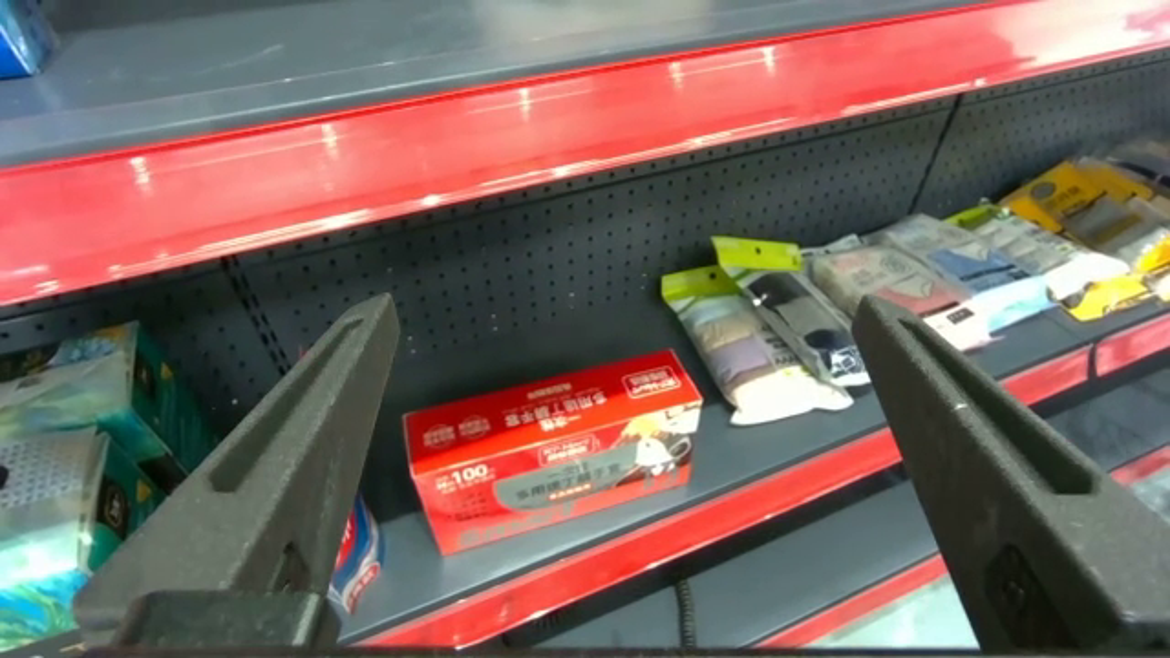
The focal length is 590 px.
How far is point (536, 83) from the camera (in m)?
0.23
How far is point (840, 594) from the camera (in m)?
0.90
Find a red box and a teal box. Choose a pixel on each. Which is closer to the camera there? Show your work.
Red box: pixel (534, 454), depth ≈ 47.1 cm
Teal box: pixel (79, 496), depth ≈ 36.5 cm
Compare the depths: 36.5 < 47.1
Closer to the camera: teal box
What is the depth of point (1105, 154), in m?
0.90
